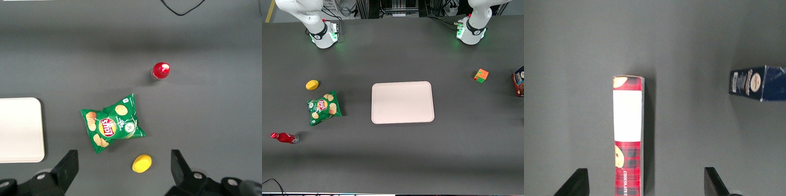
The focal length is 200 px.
the red cookie box near x=627, y=152 left or right of hand - Left.
axial distance tip to the red cookie box near x=627, y=152 - 12.1 cm.
